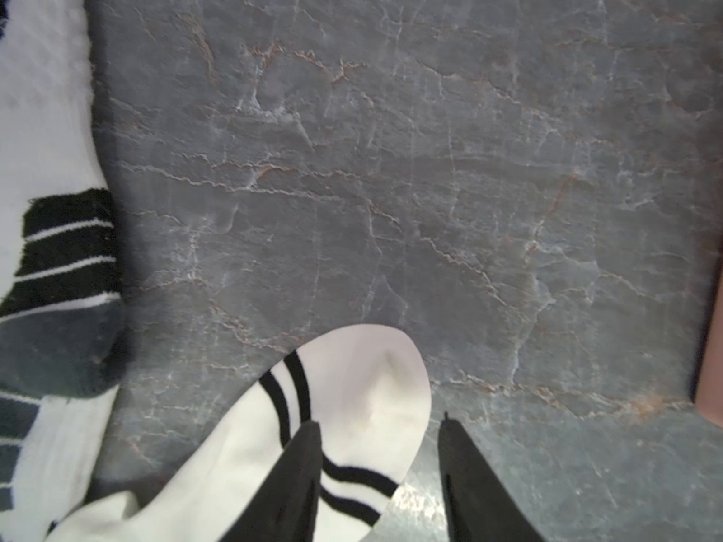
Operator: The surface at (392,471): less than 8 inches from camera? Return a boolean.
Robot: True
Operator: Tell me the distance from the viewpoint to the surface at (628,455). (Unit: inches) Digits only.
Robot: 5.2
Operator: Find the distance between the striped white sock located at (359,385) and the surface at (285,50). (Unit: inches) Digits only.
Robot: 5.5
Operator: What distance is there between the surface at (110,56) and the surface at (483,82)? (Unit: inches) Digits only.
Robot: 6.4
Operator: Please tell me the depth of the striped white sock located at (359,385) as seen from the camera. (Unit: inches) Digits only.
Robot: 5.2
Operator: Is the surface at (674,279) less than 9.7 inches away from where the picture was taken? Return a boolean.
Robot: True
